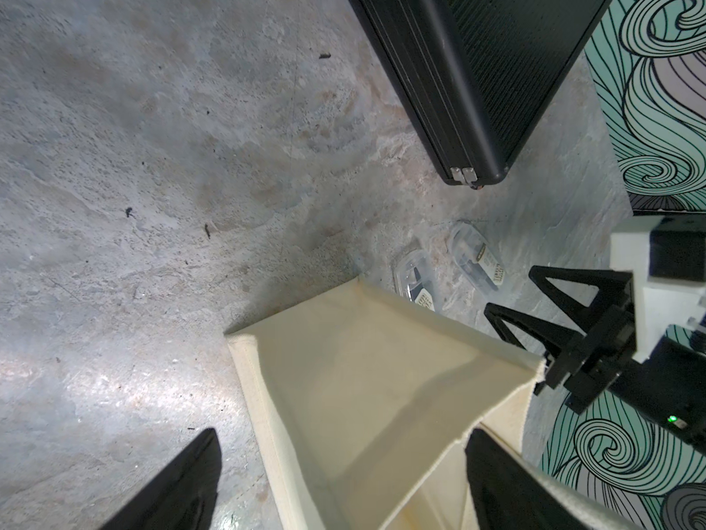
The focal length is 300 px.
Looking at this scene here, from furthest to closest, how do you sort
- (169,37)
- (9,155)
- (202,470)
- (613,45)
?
1. (613,45)
2. (169,37)
3. (9,155)
4. (202,470)

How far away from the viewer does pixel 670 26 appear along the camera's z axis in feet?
1.387

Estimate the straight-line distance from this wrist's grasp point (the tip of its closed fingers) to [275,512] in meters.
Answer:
0.244

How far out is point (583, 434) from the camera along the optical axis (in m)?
0.712

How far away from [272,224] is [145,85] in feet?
0.337

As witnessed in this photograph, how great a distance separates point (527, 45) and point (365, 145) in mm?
154

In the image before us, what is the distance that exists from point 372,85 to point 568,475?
90.6cm

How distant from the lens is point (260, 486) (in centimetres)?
25.0

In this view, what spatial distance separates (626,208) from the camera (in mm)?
697

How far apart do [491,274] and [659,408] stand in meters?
0.182

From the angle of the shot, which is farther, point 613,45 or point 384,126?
point 613,45

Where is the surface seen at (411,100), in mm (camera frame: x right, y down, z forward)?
(48, -127, 250)

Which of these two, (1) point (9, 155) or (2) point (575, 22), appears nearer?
(1) point (9, 155)

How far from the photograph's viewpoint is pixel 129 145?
6.41 inches

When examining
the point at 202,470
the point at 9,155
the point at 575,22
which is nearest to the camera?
the point at 202,470

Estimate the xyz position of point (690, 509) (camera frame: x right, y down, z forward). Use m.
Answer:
(0.646, 0.438, 0.582)

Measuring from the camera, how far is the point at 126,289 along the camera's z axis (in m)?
0.173

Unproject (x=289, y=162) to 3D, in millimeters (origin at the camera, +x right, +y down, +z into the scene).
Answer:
(-47, -70, 218)

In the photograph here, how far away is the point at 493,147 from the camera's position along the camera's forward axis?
0.817ft

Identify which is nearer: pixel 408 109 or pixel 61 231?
pixel 61 231

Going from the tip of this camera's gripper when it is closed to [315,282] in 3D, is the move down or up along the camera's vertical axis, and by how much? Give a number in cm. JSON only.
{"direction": "up", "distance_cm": 3.8}

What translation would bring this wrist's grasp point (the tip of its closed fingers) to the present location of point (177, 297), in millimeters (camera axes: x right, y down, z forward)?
(-112, -33, 95)

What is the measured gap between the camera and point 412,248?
312 millimetres

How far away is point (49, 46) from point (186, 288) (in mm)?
130

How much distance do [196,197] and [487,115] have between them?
0.731 ft

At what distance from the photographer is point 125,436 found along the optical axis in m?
0.185

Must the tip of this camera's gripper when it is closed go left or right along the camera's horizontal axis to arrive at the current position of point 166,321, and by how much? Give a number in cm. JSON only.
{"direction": "left", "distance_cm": 11.8}
